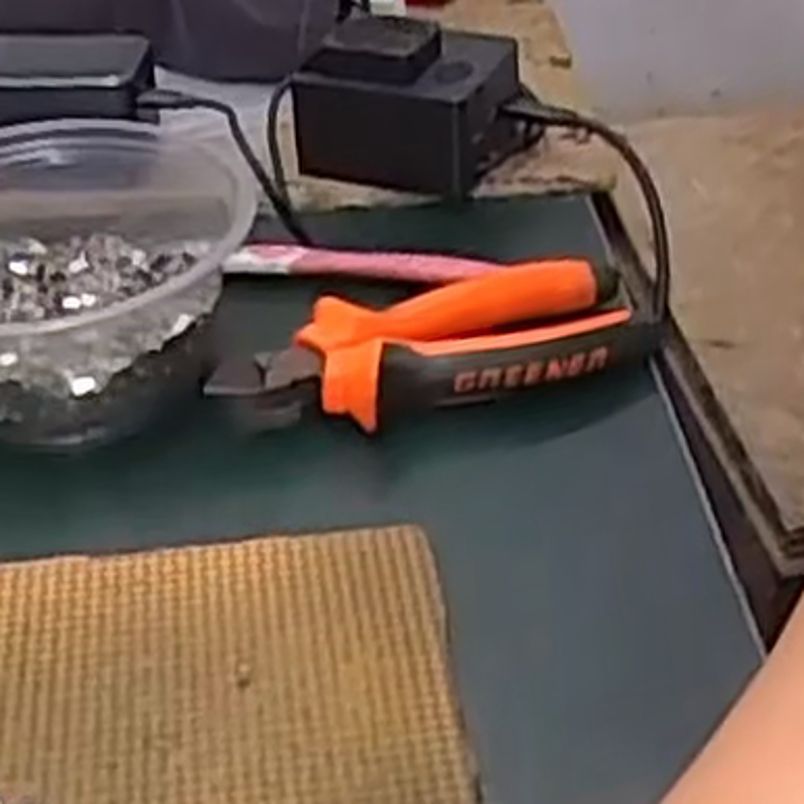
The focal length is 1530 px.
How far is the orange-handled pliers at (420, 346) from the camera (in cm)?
52.1
